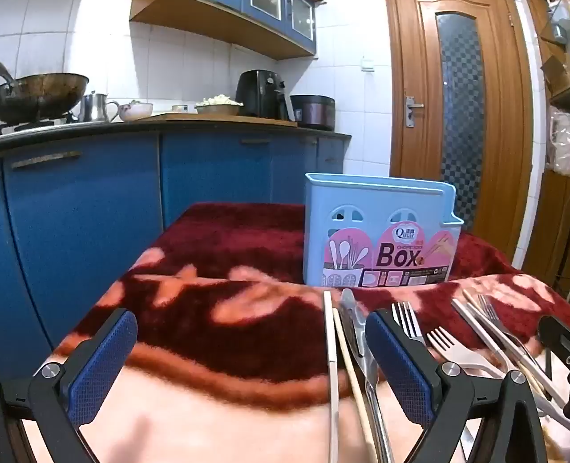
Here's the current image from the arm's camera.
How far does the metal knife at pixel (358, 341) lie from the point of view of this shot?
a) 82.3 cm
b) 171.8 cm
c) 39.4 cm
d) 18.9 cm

d

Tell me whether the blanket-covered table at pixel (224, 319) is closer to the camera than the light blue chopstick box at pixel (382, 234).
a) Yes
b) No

a

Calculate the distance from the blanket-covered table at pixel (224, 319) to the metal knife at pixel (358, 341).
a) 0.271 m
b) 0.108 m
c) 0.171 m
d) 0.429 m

b

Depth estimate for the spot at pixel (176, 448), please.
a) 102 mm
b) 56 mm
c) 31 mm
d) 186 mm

a

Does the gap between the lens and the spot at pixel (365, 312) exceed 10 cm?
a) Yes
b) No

a

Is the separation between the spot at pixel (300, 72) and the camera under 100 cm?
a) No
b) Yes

a

